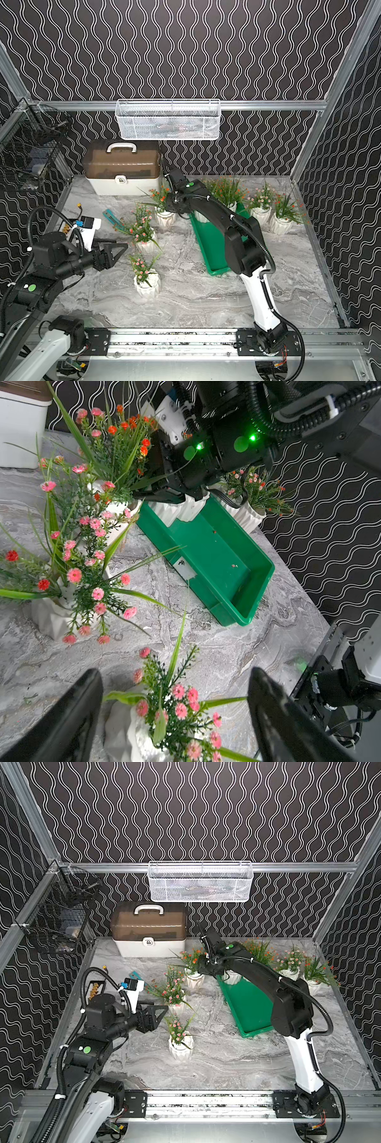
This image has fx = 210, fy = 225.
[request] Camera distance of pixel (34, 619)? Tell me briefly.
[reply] 26.5 cm.
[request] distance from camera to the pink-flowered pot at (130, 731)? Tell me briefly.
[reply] The camera is 20.9 cm from the pink-flowered pot at (130, 731).
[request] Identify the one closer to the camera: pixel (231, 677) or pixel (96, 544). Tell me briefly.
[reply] Pixel (96, 544), by the look of it.
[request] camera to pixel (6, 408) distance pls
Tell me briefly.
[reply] Somewhere near 27.5 cm.
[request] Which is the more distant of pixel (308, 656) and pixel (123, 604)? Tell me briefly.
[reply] Pixel (308, 656) is farther.
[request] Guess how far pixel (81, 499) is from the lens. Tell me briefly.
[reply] 21.4 cm.
